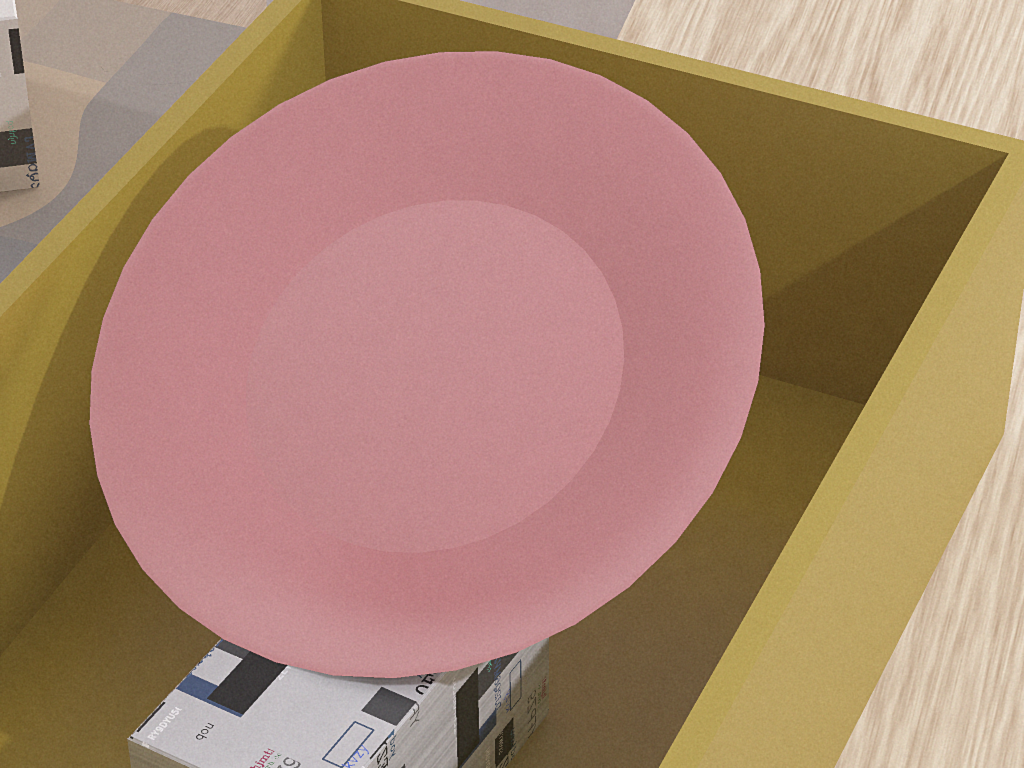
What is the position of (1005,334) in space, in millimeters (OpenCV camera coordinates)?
(160, -16, 946)

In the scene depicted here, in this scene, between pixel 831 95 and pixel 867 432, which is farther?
pixel 831 95

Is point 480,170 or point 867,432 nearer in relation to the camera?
point 867,432

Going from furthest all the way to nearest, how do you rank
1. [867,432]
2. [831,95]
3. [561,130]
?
1. [831,95]
2. [561,130]
3. [867,432]

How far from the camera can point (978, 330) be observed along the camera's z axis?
35.48 inches

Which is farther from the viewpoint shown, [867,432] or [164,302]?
[164,302]

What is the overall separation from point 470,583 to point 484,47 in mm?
234

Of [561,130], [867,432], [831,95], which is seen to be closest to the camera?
[867,432]

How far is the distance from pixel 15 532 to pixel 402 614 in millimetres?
149

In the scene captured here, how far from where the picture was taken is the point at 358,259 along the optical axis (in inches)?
34.69

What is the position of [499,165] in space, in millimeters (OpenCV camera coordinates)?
(-4, -66, 878)

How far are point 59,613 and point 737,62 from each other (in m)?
0.39

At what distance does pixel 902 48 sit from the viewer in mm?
1175

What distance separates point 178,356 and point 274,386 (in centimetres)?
3.1

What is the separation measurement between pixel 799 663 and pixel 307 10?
12.53 inches

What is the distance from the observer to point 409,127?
887 millimetres

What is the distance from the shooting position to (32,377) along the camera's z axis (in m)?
0.88

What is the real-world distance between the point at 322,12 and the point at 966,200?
0.23m

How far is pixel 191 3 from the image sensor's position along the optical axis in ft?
9.43

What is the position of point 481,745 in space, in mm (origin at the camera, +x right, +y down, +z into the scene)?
(-9, 105, 851)

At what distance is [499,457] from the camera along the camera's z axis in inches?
33.05

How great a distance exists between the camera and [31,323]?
872 millimetres

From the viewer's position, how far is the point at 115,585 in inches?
36.84
